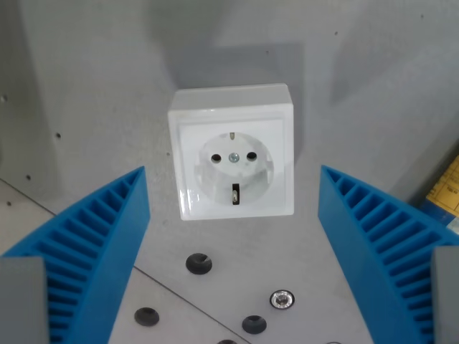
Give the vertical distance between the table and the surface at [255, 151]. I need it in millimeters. 37 millimetres
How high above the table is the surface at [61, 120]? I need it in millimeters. 0 millimetres
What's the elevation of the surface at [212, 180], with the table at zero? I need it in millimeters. 42 millimetres
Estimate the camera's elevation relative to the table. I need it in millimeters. 250 millimetres
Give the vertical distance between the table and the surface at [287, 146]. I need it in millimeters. 49 millimetres
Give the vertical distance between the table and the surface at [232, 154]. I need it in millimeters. 35 millimetres
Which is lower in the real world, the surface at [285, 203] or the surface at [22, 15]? The surface at [22, 15]
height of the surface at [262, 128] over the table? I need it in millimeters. 49 millimetres
